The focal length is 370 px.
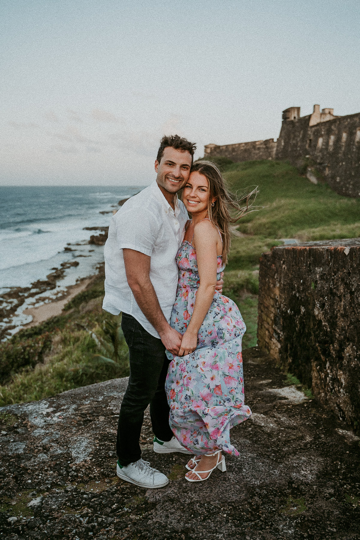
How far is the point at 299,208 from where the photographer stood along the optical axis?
21141mm

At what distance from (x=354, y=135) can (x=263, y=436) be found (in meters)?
26.9

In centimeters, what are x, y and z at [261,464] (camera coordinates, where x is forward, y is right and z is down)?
(256, 57, 136)

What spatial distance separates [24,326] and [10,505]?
46.4ft

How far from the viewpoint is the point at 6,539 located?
2.00 m

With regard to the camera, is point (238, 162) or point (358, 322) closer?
point (358, 322)

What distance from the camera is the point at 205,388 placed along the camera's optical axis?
2.34m

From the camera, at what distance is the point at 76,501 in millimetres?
2285

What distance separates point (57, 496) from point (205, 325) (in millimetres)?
1428

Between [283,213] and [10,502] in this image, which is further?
[283,213]

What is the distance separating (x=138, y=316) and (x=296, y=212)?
19.5 m

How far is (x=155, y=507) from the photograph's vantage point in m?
2.24

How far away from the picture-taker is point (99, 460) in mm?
2697

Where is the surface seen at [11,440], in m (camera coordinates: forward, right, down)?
(2.91, -1.34, 1.35)

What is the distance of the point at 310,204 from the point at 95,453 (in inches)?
850

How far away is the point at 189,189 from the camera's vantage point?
247 cm

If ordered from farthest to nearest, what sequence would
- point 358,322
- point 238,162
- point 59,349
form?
point 238,162 → point 59,349 → point 358,322

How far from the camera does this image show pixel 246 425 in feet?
10.1

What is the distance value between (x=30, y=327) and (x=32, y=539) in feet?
43.0

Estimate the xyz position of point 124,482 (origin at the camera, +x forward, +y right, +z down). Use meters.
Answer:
(2.48, -0.37, 1.43)

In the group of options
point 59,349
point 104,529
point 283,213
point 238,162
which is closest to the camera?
point 104,529

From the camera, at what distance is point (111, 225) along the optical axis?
231 cm

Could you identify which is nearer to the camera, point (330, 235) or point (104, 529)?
point (104, 529)
